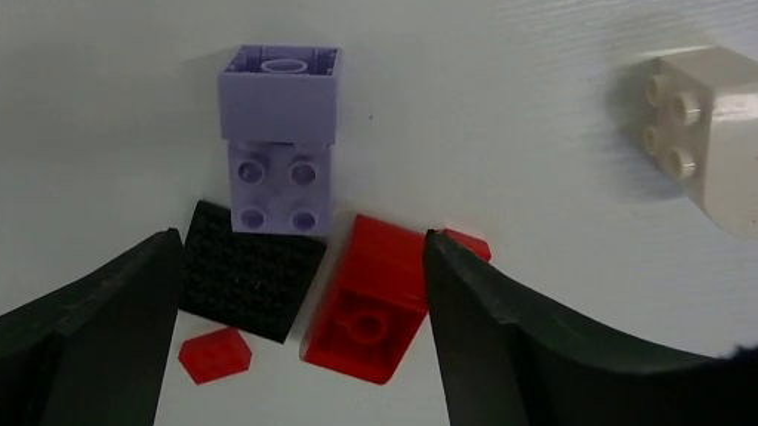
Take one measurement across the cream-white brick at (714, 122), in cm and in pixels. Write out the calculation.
Real span ≈ 4.8 cm
Opposite edges: (706, 213), (722, 48)
Span in the image = √((722 − 706)² + (213 − 48)²) = 166 px
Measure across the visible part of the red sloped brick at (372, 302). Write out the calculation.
Real span ≈ 5.7 cm
Opposite edges: (349, 375), (398, 226)
Span in the image = √((398 − 349)² + (375 − 226)²) = 157 px
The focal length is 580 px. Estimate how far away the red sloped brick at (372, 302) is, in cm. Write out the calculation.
Distance = focal length × real span / span in the image = 580 × 5.7 / 157 = 21.1 cm
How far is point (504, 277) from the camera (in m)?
0.11
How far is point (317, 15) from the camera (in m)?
0.17
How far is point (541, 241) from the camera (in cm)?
20.1
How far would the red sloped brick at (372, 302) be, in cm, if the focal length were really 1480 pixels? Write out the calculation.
Distance = focal length × real span / span in the image = 1480 × 5.7 / 157 = 53.7 cm
